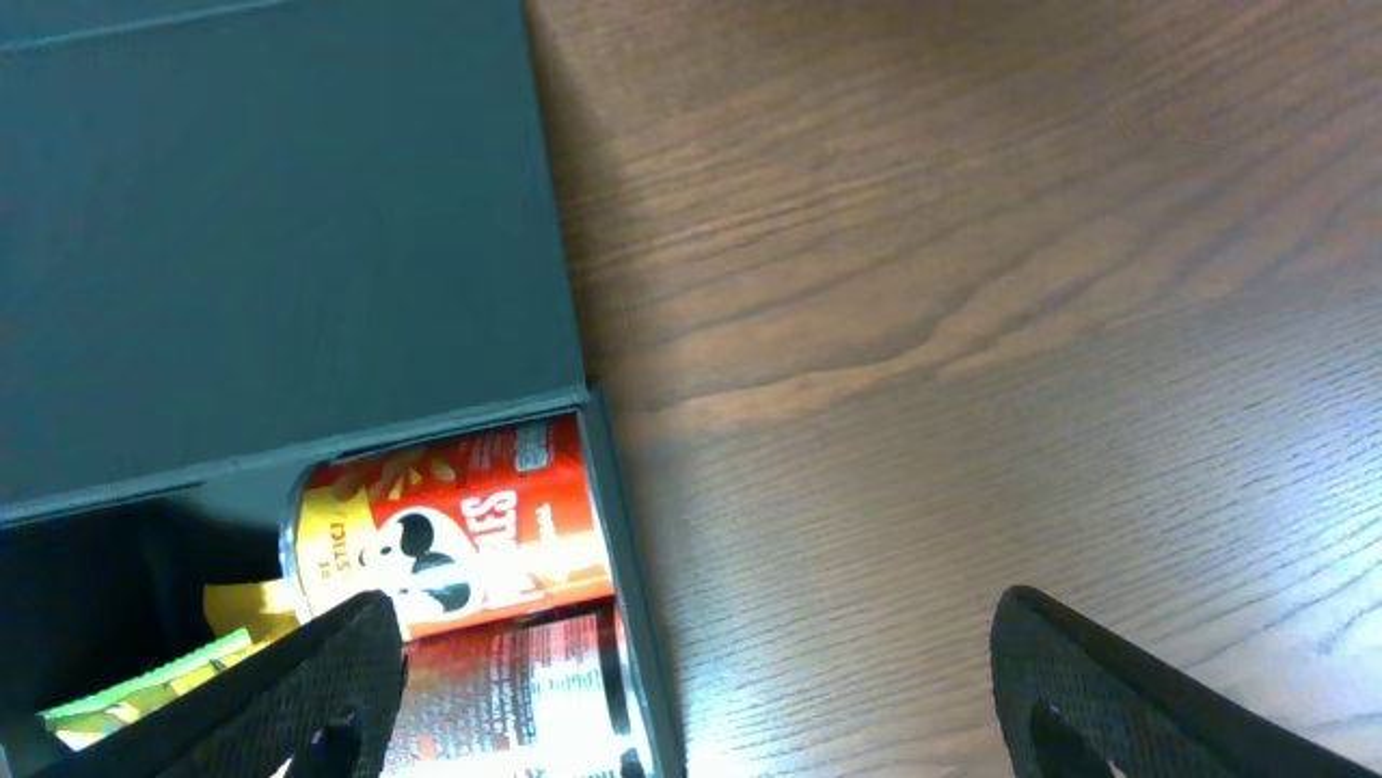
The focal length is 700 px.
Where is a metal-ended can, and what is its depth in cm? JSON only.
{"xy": [443, 521], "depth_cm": 22.2}
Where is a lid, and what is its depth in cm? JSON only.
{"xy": [286, 288], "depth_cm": 22.2}
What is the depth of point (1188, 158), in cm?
29.6
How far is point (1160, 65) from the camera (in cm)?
29.1
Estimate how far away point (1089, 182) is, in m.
0.294
